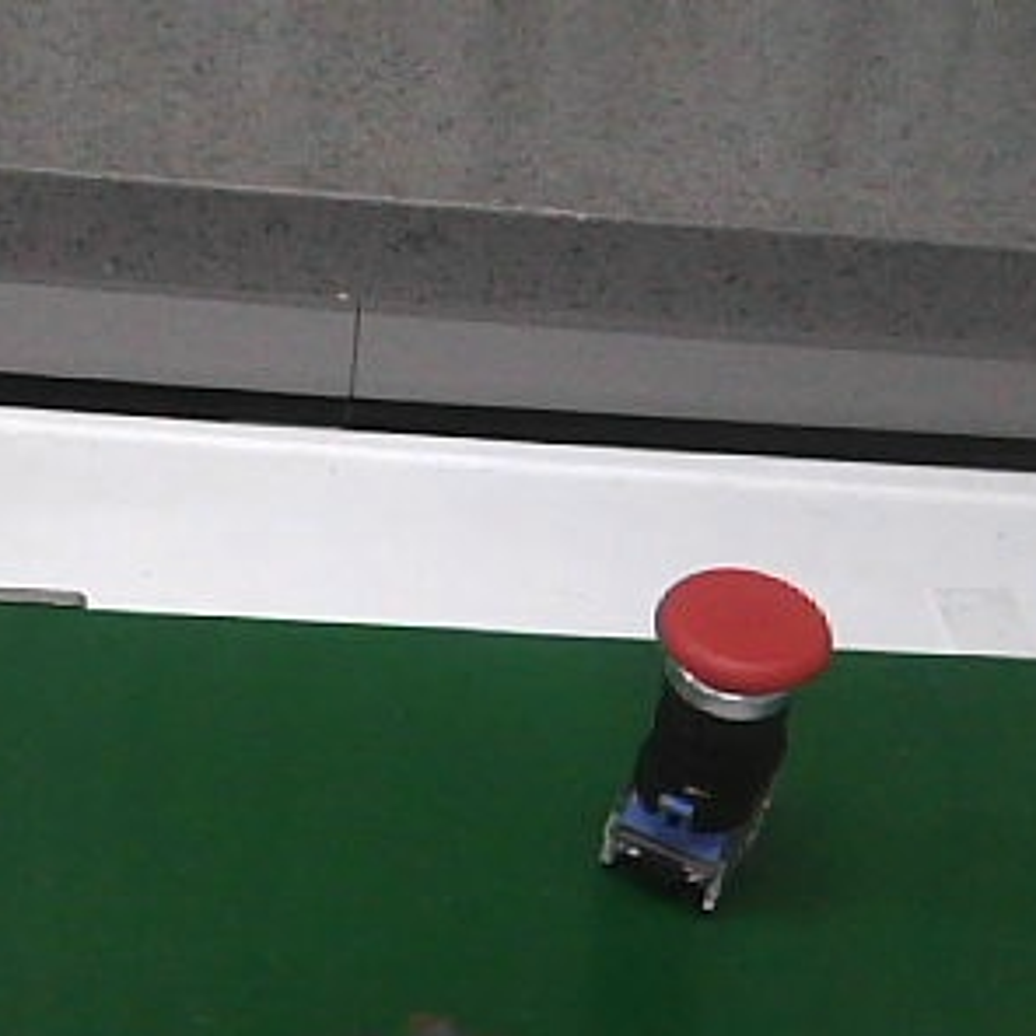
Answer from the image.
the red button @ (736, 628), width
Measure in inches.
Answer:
approx. 1.4 inches
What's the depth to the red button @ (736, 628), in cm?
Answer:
approx. 36.2 centimetres
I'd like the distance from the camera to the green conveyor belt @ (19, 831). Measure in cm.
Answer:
approx. 41.0 centimetres
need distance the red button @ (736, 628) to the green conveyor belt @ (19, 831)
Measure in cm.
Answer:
approx. 17.4 centimetres
